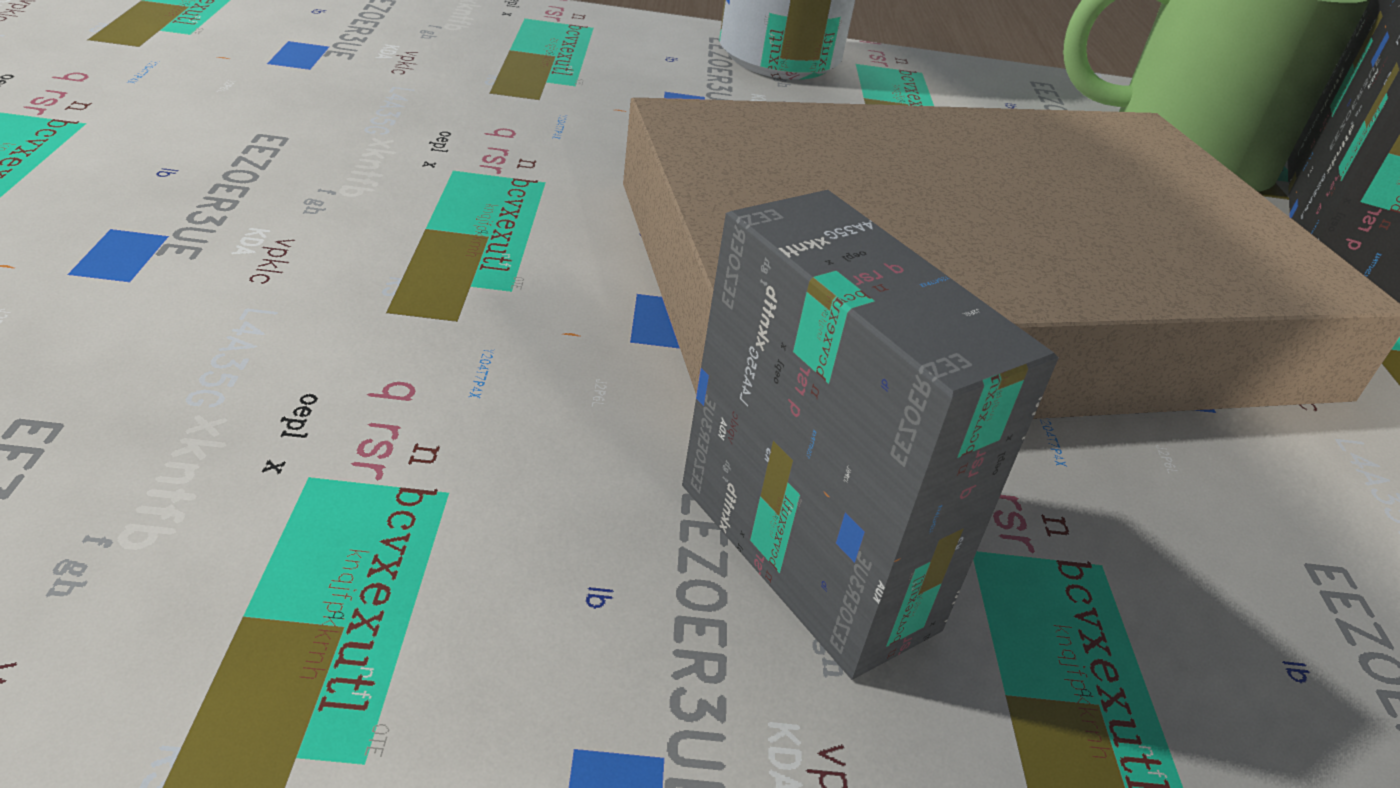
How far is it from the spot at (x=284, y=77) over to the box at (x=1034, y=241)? Approx. 30.8 cm.
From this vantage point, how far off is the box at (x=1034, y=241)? Approx. 32.9 cm.
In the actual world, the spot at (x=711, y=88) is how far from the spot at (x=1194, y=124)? Approx. 21.2 cm.
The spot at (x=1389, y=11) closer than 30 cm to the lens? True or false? False.
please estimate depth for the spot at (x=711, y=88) Approx. 48.3 cm.
